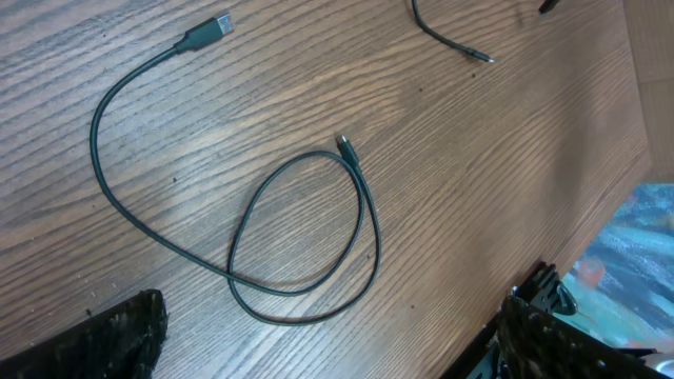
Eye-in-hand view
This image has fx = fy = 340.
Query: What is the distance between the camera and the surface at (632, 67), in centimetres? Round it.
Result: Somewhere near 62 cm.
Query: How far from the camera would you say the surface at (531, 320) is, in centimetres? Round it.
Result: Approximately 8 cm.
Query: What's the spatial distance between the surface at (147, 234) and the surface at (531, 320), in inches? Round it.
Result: They're about 10 in apart.
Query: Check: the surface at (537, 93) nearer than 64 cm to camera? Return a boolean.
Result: True
